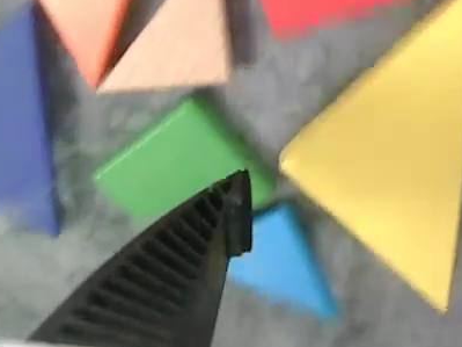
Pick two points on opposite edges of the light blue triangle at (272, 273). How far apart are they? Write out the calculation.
Real size ≈ 2.2 cm
Opposite edges: (244, 286), (314, 255)
Size in pixels = sqrt((314 - 244)^2 + (286 - 255)^2) = 77 px
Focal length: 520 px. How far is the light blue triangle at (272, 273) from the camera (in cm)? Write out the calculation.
Depth = focal length * real size / size in pixels = 520 * 2.2 / 77 = 14.9 cm
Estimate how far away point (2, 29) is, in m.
0.128
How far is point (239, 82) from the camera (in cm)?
14.2
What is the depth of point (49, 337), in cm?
7.8
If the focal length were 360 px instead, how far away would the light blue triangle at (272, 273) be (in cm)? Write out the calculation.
Depth = focal length * real size / size in pixels = 360 * 2.2 / 77 = 10.3 cm
